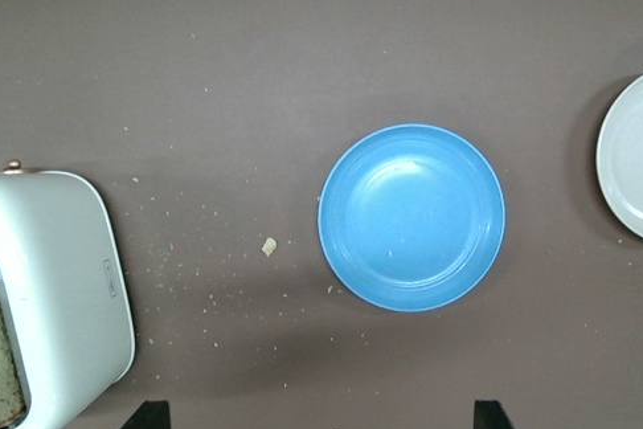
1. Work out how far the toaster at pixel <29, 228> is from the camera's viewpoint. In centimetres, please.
Approx. 39.6 cm.
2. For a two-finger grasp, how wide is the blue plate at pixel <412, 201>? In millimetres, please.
Approx. 198 mm.
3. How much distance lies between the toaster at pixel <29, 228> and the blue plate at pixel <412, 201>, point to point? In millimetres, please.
Approx. 352 mm.
